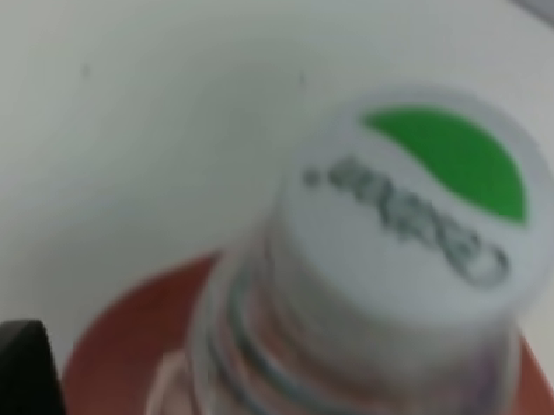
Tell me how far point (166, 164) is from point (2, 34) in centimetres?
8.2

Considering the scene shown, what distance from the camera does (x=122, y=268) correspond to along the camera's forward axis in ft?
0.918

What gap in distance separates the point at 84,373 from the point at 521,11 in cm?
21.8

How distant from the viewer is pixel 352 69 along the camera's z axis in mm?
321

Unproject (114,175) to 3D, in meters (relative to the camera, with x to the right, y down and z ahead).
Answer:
(-0.056, -0.011, 0.294)

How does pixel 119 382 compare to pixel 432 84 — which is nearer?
pixel 119 382

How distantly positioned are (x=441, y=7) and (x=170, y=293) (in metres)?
0.162

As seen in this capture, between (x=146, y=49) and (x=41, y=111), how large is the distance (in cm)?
4.5

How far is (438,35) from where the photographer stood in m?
0.331

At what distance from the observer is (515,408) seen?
26.7 cm

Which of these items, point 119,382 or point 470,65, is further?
point 470,65

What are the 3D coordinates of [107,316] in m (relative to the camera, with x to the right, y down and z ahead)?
(-0.053, 0.034, 0.268)

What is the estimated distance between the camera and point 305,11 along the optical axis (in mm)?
331

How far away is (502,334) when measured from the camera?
26.0cm

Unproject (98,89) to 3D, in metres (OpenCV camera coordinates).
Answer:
(-0.065, -0.043, 0.308)

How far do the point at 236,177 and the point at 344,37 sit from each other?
7.6cm

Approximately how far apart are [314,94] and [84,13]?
0.093m

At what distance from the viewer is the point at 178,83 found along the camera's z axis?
31.1 cm

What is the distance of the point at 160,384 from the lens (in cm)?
25.8

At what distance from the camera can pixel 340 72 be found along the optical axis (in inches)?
12.58
